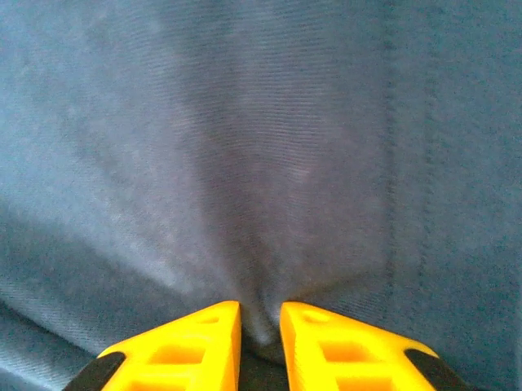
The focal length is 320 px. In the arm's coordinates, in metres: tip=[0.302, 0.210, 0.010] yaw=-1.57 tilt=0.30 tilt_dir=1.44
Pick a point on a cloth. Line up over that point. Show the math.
Cloth: at (262, 154)
Going straight down, the gripper lands at: (262, 317)
Offset right in the picture: about 0.001 m
Offset up in the picture: about 0.050 m
Picture right, in the arm's axes = (cos(yaw), sin(yaw)) = (cos(-1.57), sin(-1.57)) = (0.001, -1.000)
Picture up, in the arm's axes = (-sin(yaw), cos(yaw)) = (1.000, 0.001)
Move = offset right * picture right + offset up * picture up = 0.001 * (0.001, -1.000) + 0.050 * (1.000, 0.001) = (0.050, -0.001) m
Target = tip + move = (0.302, 0.210) + (0.050, -0.001) = (0.352, 0.209) m
Distance to move = sqrt(0.050^2 + (-0.001)^2) = 0.050 m
Lined up to begin with (within 0.02 m)? 0.050 >= 0.02, so no
